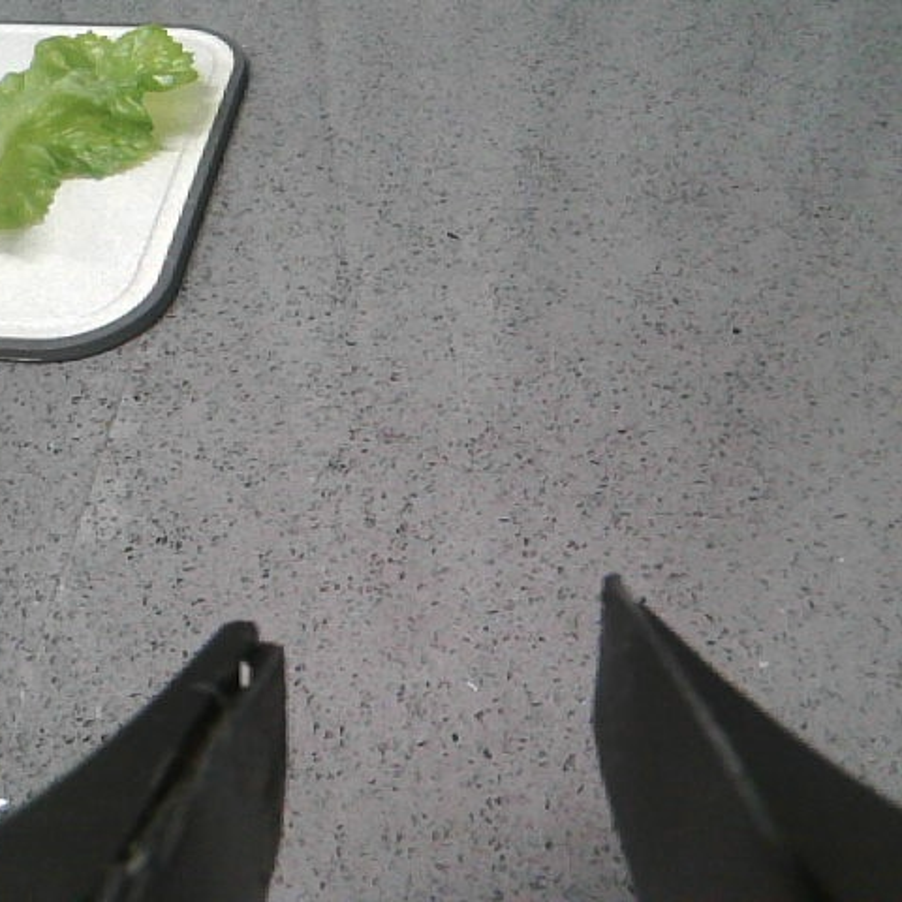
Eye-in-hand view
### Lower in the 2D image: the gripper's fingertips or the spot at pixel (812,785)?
the spot at pixel (812,785)

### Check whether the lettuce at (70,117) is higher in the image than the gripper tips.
yes

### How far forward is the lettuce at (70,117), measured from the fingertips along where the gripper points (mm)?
346 mm

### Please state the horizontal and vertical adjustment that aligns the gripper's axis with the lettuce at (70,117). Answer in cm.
left: 16.3 cm and up: 5.5 cm

